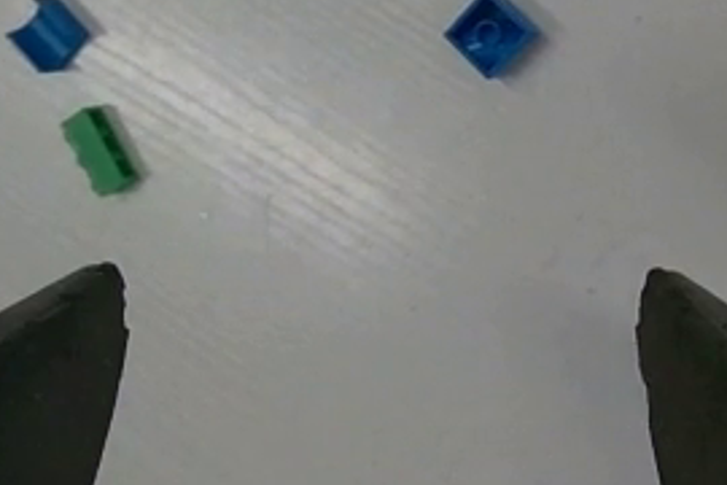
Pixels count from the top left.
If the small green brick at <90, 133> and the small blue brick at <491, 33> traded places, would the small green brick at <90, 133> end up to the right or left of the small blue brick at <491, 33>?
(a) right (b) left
(a)
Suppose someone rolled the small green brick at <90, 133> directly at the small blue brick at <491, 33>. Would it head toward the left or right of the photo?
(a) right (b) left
(a)
